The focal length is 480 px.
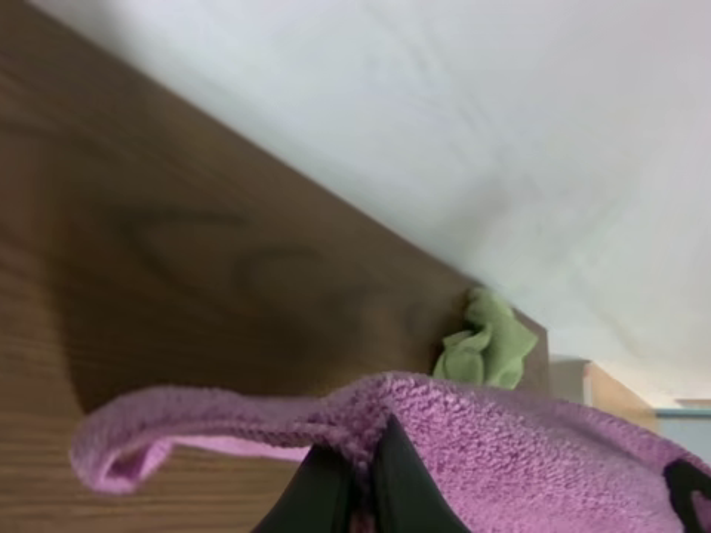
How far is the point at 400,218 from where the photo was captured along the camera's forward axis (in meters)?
0.534

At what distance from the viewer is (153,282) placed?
303 millimetres

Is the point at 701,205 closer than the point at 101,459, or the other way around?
the point at 101,459

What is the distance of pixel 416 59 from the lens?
1.080 ft

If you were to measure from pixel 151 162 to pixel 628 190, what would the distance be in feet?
1.404

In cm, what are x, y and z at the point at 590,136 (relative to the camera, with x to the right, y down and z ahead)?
(19.4, -10.7, 39.5)

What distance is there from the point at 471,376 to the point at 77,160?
0.494 meters

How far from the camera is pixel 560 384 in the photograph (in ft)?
4.173

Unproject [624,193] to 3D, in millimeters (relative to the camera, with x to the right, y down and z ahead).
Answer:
(267, -73, 472)

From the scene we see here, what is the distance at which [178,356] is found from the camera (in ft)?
1.018

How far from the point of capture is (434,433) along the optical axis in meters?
0.124

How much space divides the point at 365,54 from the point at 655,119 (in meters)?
0.233

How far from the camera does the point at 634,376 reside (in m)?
1.401

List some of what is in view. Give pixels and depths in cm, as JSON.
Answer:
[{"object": "purple cloth", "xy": [519, 459], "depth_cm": 14.8}]

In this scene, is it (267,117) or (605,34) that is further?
(267,117)

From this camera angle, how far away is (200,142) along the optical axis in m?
0.348

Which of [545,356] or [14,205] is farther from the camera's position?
[545,356]

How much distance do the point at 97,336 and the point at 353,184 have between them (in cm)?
27.3
